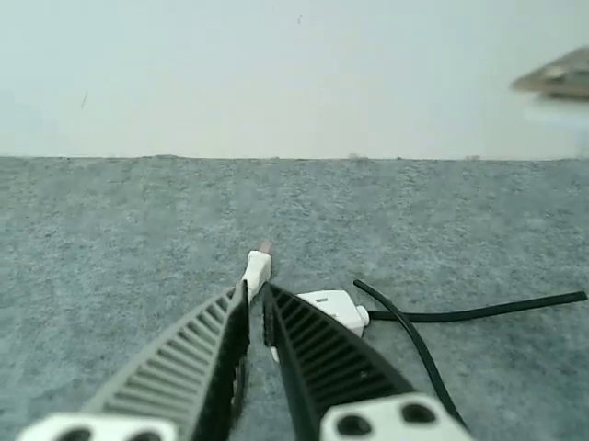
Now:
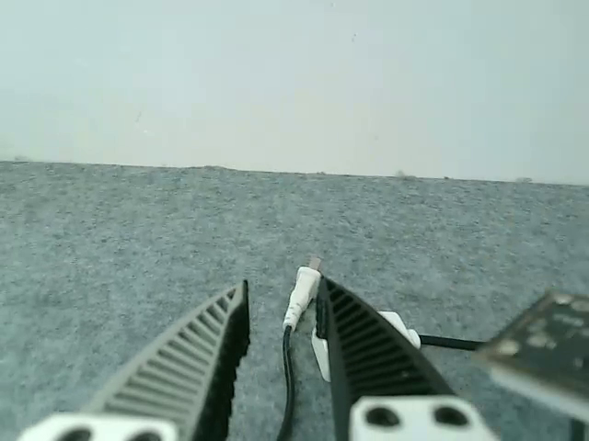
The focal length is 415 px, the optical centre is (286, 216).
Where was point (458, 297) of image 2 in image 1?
[408, 272]
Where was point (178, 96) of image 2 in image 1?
[123, 84]
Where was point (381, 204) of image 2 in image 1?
[335, 186]
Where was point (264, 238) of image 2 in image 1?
[217, 225]
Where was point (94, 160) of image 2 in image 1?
[38, 153]
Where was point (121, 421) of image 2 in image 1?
on the gripper
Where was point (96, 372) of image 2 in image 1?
[38, 369]
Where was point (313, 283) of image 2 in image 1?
[264, 266]
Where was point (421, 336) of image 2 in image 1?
[370, 312]
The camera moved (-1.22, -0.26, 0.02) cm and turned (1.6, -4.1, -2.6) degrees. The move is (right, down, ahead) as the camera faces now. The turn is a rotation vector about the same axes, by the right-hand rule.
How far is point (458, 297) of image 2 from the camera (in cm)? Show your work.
In image 1: (408, 272)
Lens distortion: small
With the camera's turn undone = (408, 272) rotated by (-1.6, 4.1, 2.6) degrees = (439, 292)
Parallax in x = 439 − 458 = -19 px
Pixels from centre = 439 − 286 = 153 px
Depth = (focal length × move right − pixels from centre × move ahead) ÷ parallax = (415 × (-1.22) − 153 × 0.02) ÷ (-19) = (-506.3 − 3.06) ÷ (-19) = -509.36 ÷ (-19) = 26.8 cm
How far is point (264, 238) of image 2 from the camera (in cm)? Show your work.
In image 1: (217, 225)
Lens distortion: small
With the camera's turn undone = (217, 225) rotated by (-1.6, 4.1, 2.6) degrees = (247, 234)
Parallax in x = 247 − 264 = -17 px
Pixels from centre = 247 − 286 = -39 px
Depth = (focal length × move right − pixels from centre × move ahead) ÷ parallax = (415 × (-1.22) − (-39) × 0.02) ÷ (-17) = (-506.3 − (-0.78)) ÷ (-17) = -505.52 ÷ (-17) = 29.7 cm
